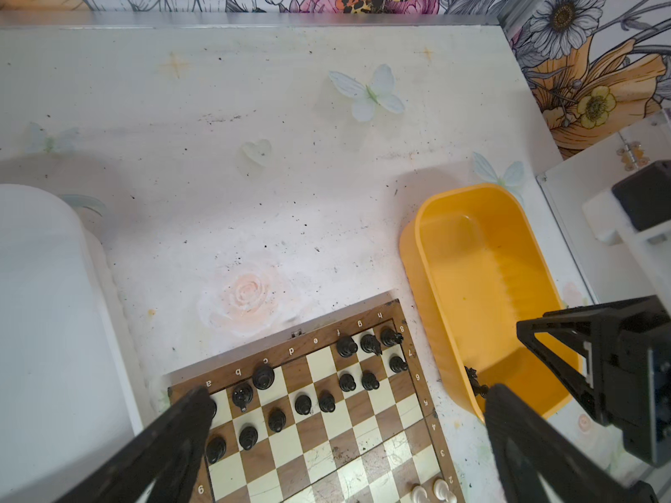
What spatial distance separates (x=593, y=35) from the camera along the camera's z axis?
45.2cm

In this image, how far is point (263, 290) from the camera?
31.0 centimetres

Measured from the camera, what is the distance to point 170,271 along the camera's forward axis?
292 mm

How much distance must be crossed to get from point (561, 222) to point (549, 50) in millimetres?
339

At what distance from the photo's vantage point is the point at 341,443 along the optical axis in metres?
0.281

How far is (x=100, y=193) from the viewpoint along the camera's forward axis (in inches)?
11.52

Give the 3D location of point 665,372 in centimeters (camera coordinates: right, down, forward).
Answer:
(16.8, 5.7, 13.7)

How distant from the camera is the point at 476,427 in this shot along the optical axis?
0.334 metres

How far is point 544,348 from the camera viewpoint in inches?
8.54

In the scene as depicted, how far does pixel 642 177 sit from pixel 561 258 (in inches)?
13.26

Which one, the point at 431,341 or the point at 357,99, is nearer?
the point at 431,341

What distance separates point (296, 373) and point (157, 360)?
127 millimetres

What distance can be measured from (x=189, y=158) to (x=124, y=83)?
108 mm

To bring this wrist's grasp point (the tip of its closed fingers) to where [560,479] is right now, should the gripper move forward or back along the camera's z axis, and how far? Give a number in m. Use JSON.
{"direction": "back", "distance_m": 0.033}

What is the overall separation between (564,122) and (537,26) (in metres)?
0.186

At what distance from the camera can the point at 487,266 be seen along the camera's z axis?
0.384 metres

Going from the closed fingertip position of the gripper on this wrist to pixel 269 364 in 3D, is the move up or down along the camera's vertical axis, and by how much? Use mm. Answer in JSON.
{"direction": "down", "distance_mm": 54}

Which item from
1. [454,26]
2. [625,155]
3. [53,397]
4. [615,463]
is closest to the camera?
[53,397]

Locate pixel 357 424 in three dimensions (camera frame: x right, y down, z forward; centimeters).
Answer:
(2.3, 16.2, 28.7)

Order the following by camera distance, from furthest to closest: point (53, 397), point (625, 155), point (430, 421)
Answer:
point (625, 155) > point (430, 421) > point (53, 397)

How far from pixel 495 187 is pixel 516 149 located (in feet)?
0.595

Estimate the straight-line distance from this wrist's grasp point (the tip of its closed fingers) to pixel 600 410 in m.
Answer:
0.172

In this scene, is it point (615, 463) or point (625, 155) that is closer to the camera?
point (625, 155)

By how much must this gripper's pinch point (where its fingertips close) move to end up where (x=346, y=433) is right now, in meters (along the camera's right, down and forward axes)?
(0.007, 0.119, 0.188)

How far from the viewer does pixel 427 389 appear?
0.313m

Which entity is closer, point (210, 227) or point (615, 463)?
point (210, 227)

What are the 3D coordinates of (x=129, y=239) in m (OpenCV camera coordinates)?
(-0.202, -0.011, 0.290)
